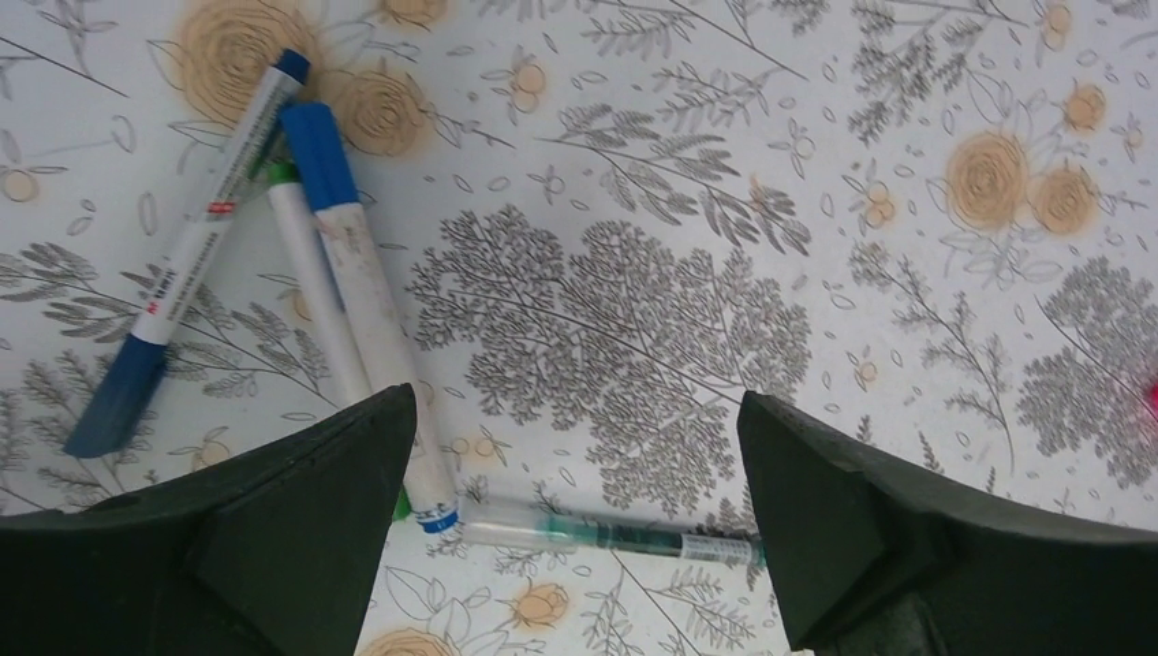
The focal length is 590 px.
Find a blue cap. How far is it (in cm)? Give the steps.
Position in the image: (307, 119)
Endpoints: (303, 104), (334, 205)
Size in pixels = sqrt((334 - 303)^2 + (205 - 104)^2) = 106 px
Real size: about 3.1 cm
Depth = focal length * real size / size in pixels = 590 * 3.1 / 106 = 17.3 cm
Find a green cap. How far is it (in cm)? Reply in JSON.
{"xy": [283, 171], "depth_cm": 18.0}
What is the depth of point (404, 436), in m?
0.148
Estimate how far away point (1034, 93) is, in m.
0.241
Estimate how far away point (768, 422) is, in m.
0.128
